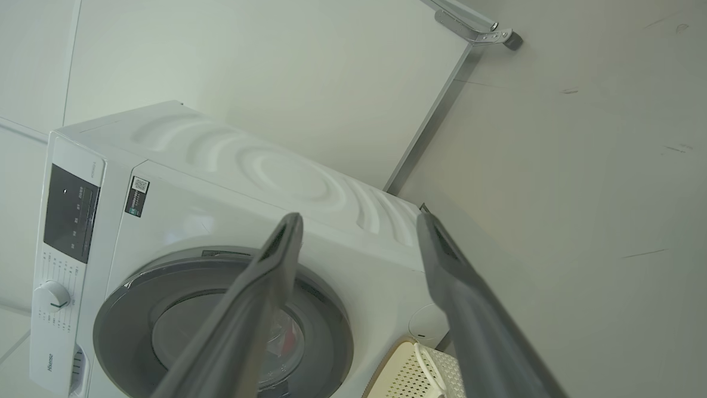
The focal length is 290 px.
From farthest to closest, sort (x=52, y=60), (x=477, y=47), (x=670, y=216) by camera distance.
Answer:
(x=477, y=47)
(x=52, y=60)
(x=670, y=216)

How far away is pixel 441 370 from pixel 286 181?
0.496 metres

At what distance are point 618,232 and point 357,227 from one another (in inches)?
17.47

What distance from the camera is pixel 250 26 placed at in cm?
86.5

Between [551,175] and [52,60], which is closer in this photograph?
[551,175]

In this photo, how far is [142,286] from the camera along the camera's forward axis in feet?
1.517

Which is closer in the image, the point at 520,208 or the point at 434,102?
the point at 520,208

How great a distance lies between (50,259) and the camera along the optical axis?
462 mm

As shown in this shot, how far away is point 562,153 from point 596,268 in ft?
0.842

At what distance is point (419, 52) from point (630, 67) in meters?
0.570

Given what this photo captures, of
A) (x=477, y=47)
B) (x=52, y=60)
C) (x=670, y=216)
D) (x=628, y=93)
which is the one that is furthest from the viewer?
(x=477, y=47)

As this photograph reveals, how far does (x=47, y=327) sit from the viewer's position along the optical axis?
50.1 centimetres

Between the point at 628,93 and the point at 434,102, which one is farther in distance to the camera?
the point at 434,102

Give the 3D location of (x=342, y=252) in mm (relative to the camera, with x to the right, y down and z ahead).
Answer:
(-21, 97, 531)

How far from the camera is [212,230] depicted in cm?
47.8

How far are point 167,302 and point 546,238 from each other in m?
0.713

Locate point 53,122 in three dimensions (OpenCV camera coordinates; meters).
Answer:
(-0.935, -0.242, 0.888)

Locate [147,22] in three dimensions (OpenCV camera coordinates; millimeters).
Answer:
(-572, -488, 822)

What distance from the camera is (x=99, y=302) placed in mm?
496

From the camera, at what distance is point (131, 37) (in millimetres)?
827

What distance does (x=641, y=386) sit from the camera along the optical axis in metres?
0.353

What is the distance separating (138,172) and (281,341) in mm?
455

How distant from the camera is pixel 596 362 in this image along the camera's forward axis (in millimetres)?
411
